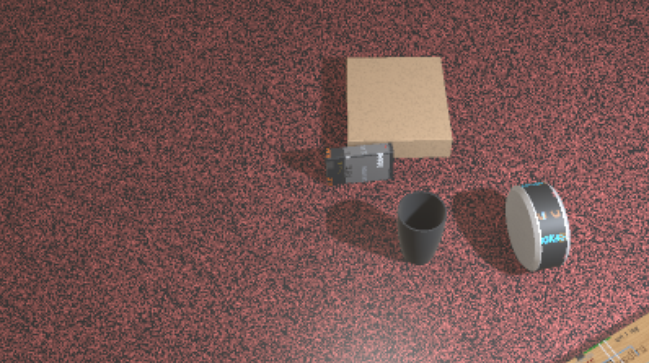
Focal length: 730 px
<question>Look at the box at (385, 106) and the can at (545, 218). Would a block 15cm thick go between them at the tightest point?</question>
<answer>no</answer>
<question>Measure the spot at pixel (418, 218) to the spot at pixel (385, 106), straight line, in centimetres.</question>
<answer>about 16cm</answer>
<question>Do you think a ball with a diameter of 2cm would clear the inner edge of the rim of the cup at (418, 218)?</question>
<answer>yes</answer>
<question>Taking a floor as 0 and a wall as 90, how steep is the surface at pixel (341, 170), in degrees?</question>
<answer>about 90 deg</answer>
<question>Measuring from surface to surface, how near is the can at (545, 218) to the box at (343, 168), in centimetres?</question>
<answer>about 13cm</answer>
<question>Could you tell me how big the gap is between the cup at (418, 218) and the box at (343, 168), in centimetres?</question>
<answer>about 7cm</answer>
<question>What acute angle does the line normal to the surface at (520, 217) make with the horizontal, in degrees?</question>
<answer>about 1 deg</answer>
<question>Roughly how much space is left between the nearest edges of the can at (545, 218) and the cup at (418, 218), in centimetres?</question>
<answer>about 7cm</answer>
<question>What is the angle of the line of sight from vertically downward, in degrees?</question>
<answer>about 38 deg</answer>
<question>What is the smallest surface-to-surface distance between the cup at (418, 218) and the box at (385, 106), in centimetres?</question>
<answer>about 10cm</answer>
